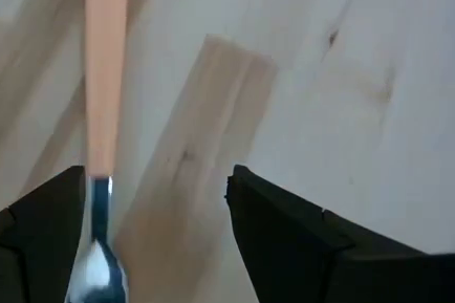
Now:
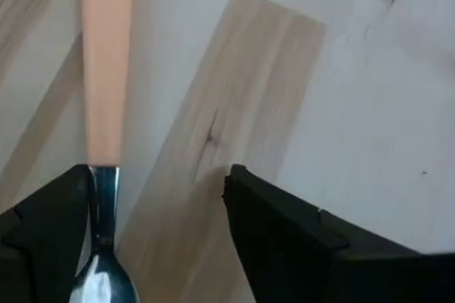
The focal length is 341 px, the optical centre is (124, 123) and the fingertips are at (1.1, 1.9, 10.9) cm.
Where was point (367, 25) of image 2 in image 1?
[310, 65]
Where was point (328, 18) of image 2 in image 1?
[280, 58]
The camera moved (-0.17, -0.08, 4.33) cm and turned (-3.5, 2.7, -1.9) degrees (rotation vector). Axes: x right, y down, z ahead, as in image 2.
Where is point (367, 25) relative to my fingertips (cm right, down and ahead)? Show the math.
Same point in image 1: (310, 65)
Lens distortion: small
Without the rotation = (310, 65) rotated by (3.5, -2.7, 1.9) degrees = (294, 51)
Parallax in x = 294 - 367 = -73 px
Pixels from centre = 294 - 124 = 170 px
Depth = (focal length * move right - pixels from centre * move ahead) / parallax = (341 * (-0.17) - 170 * 4.33) / (-73) = (-57.97 - 736.1) / (-73) = -794.07 / (-73) = 10.9 cm
Right of the camera = (x - centre x) * depth / focal length = (367 - 124) * 10.9 / 341 = 7.8 cm
Down from the camera = (y - centre y) * depth / focal length = (25 - 123) * 10.9 / 341 = -3.1 cm
From the fingertips = (right, down, depth) - fingertips = (7.8, -3.1, 10.9) - (1.1, 1.9, 10.9) = (6.7, -5.0, 0.0) cm
Between the fingers? no
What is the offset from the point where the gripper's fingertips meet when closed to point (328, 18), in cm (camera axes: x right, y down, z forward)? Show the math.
Same point in image 1: (280, 58)
Lens distortion: small
Without the rotation = (280, 58) rotated by (3.5, -2.7, 1.9) degrees = (265, 43)
Parallax in x = 265 - 328 = -63 px
Pixels from centre = 265 - 124 = 141 px
Depth = (focal length * move right - pixels from centre * move ahead) / parallax = (341 * (-0.17) - 141 * 4.33) / (-63) = (-57.97 - 610.53) / (-63) = -668.5 / (-63) = 10.6 cm
Right of the camera = (x - centre x) * depth / focal length = (328 - 124) * 10.6 / 341 = 6.3 cm
Down from the camera = (y - centre y) * depth / focal length = (18 - 123) * 10.6 / 341 = -3.3 cm
From the fingertips = (right, down, depth) - fingertips = (6.3, -3.3, 10.6) - (1.1, 1.9, 10.9) = (5.2, -5.2, -0.3) cm
Between the fingers? no
